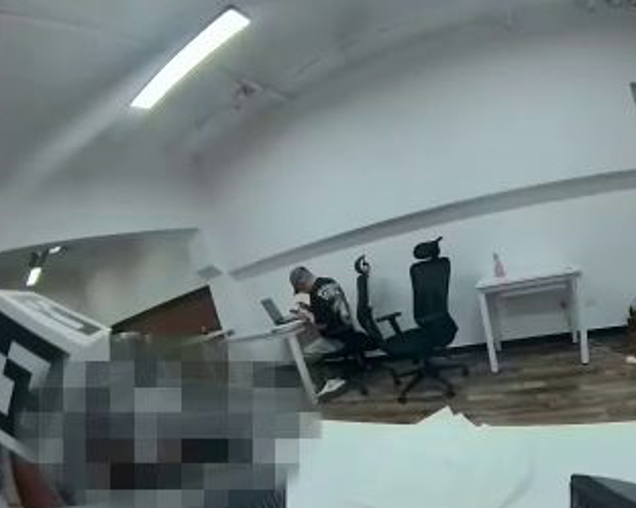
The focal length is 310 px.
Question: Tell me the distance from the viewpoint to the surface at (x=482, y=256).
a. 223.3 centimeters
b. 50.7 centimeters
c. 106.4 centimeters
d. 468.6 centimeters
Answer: a. 223.3 centimeters

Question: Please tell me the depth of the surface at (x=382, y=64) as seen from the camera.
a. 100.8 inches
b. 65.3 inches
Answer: a. 100.8 inches

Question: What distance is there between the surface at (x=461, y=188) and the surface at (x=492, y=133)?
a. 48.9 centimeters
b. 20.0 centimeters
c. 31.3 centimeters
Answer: a. 48.9 centimeters

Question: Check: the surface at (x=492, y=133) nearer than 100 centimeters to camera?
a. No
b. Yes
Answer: a. No

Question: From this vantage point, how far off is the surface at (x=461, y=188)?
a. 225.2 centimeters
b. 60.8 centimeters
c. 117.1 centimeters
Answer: a. 225.2 centimeters

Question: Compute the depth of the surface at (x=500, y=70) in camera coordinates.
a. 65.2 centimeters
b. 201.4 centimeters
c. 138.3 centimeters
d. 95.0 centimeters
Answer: b. 201.4 centimeters

